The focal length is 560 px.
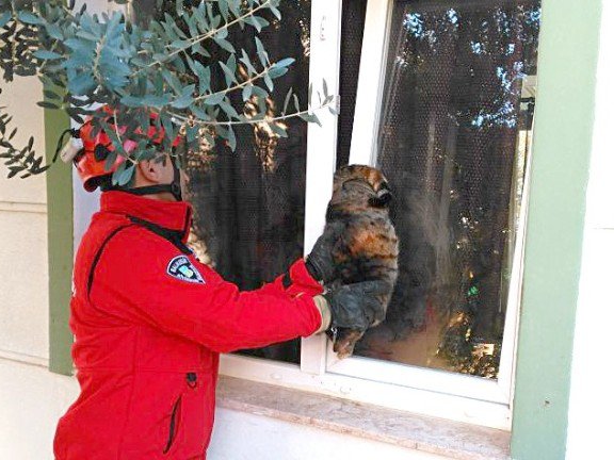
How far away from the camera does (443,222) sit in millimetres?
1834

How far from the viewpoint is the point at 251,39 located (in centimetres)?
211

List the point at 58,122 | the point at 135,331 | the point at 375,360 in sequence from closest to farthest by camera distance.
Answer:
the point at 135,331 → the point at 375,360 → the point at 58,122

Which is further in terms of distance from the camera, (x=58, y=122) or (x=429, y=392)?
(x=58, y=122)

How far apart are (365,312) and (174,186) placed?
71 centimetres

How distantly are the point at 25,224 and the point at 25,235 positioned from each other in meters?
0.05

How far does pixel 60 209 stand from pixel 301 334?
4.29 ft

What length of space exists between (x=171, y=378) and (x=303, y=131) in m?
0.96

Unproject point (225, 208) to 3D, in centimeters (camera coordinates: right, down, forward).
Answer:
(-33, -9, 225)

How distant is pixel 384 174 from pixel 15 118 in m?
1.67

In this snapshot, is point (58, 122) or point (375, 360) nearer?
point (375, 360)

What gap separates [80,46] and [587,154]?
1.17m

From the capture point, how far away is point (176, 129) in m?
1.26

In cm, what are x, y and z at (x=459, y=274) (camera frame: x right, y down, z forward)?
(50, 14, 182)

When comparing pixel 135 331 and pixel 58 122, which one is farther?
pixel 58 122

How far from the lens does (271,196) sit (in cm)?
214

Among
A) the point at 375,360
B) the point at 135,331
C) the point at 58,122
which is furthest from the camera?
the point at 58,122

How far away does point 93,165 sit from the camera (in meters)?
1.67

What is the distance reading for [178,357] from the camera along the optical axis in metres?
1.68

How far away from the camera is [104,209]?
1.72 meters

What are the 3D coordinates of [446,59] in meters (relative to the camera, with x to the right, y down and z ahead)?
(0.44, -0.54, 1.78)

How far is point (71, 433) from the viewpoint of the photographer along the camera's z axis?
1.72 metres

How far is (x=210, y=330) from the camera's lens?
60.4 inches
